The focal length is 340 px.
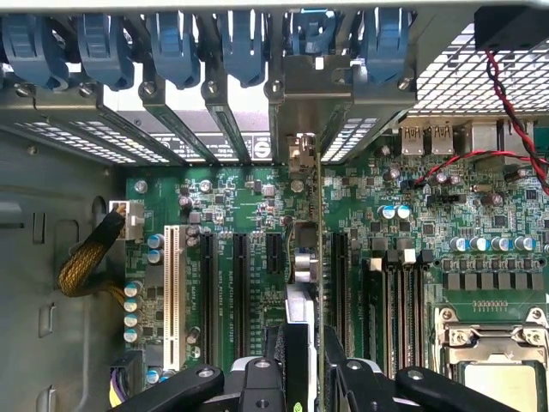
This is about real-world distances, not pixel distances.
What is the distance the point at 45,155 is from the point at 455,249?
0.23 metres

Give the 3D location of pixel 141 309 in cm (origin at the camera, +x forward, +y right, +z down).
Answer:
(21.2, -8.3, 6.3)

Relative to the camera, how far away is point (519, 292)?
0.693 feet

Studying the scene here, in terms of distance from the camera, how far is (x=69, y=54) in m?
0.10

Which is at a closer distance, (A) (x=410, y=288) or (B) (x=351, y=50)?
(B) (x=351, y=50)

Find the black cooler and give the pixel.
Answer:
(296,366)

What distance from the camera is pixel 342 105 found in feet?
0.36

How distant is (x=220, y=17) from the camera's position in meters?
0.09

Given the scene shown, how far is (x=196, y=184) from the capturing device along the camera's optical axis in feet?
0.72

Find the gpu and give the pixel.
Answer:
[318,257]

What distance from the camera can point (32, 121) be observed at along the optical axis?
0.12 m

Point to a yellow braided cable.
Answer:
(86, 261)

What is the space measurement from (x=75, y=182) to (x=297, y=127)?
0.406 feet

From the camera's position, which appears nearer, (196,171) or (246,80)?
(246,80)

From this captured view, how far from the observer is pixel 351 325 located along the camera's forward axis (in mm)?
213

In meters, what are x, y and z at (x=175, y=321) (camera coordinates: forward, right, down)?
(0.202, -0.059, 0.067)

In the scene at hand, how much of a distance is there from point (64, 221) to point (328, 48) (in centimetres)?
14.9

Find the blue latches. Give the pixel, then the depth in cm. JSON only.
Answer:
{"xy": [244, 42], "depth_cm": 9.3}

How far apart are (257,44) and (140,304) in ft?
0.58

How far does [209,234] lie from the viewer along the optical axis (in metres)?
0.21

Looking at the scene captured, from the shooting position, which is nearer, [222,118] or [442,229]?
[222,118]
